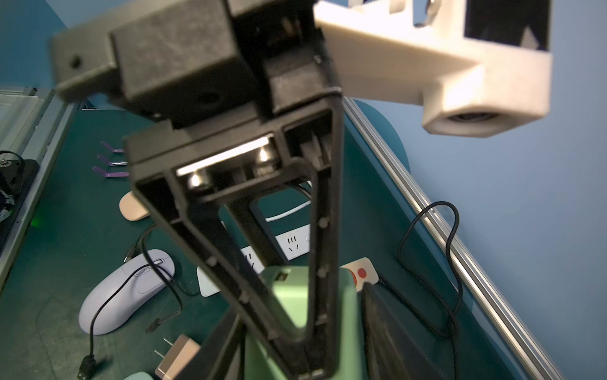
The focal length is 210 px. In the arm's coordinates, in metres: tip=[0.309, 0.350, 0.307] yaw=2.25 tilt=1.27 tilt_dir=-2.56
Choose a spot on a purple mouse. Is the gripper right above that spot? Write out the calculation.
Purple mouse: at (125, 288)
Where the gripper would land: (244, 375)
Gap right in the picture ~ -0.176 m
Gap up in the picture ~ 0.074 m
Picture right, in the arm's axes = (cos(yaw), sin(yaw)) = (cos(2.25), sin(2.25)) = (-0.628, 0.778)
Picture up, in the arm's axes = (-sin(yaw), cos(yaw)) = (-0.778, -0.628)
Move = gap right * picture right + gap up * picture up = -0.176 * (-0.628, 0.778) + 0.074 * (-0.778, -0.628) = (0.053, -0.183) m
Target = tip + move = (0.309, 0.350) + (0.053, -0.183) = (0.362, 0.167) m
Distance to move = sqrt(0.053**2 + (-0.183)**2) = 0.191 m
Lined up (within 0.02 m)? 0.191 >= 0.02, so no
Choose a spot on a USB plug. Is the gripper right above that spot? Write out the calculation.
USB plug: at (86, 364)
Where the gripper would land: (244, 375)
Gap right in the picture ~ -0.183 m
Gap up in the picture ~ 0.003 m
Picture right, in the arm's axes = (cos(yaw), sin(yaw)) = (cos(2.25), sin(2.25)) = (-0.628, 0.778)
Picture up, in the arm's axes = (-sin(yaw), cos(yaw)) = (-0.778, -0.628)
Move = gap right * picture right + gap up * picture up = -0.183 * (-0.628, 0.778) + 0.003 * (-0.778, -0.628) = (0.113, -0.144) m
Target = tip + move = (0.309, 0.350) + (0.113, -0.144) = (0.422, 0.206) m
Distance to move = sqrt(0.113**2 + (-0.144)**2) = 0.183 m
Lined up (within 0.02 m)? 0.183 >= 0.02, so no
